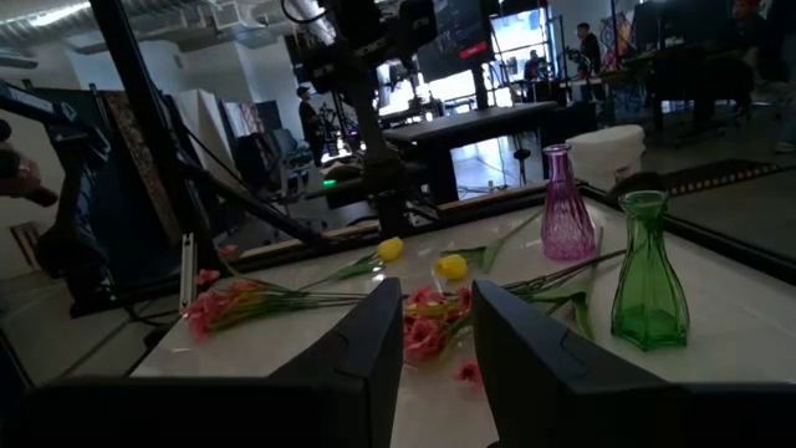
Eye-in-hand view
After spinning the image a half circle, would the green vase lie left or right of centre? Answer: left
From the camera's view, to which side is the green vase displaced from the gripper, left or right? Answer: right
